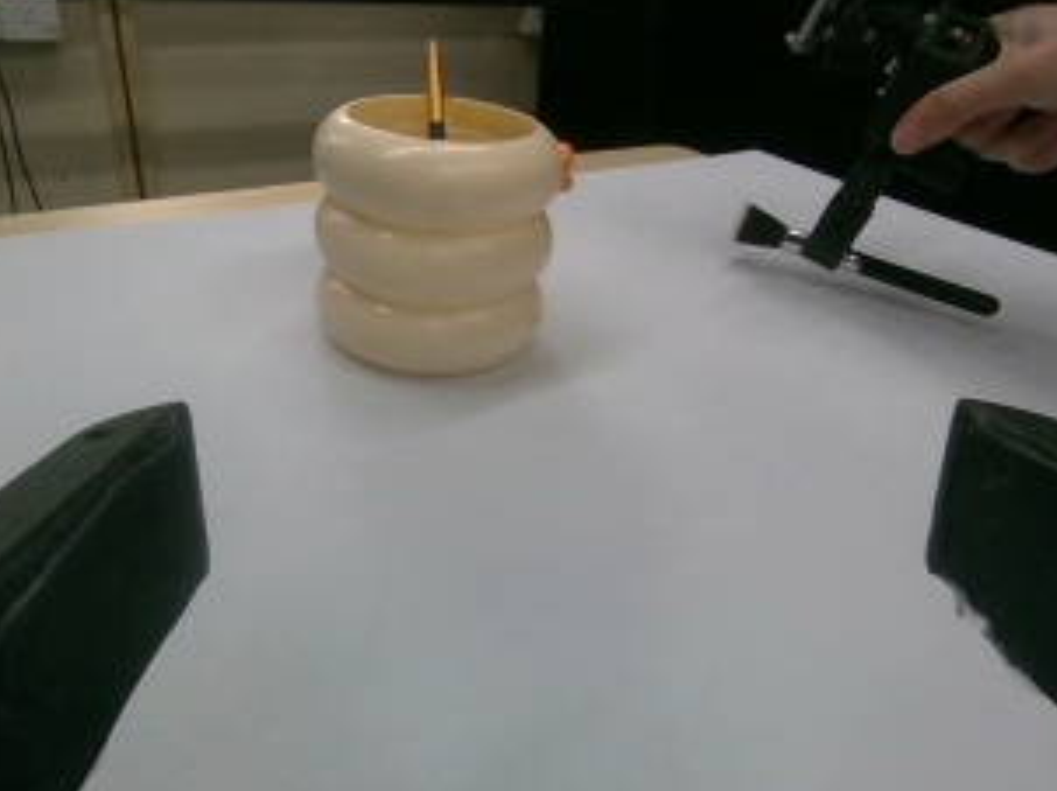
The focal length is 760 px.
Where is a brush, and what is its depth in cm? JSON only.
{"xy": [764, 229], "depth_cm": 46.3}
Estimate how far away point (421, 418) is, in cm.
30.0
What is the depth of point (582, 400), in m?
0.321
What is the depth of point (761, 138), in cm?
136.1
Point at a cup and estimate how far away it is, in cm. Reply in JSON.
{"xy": [432, 215], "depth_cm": 28.2}
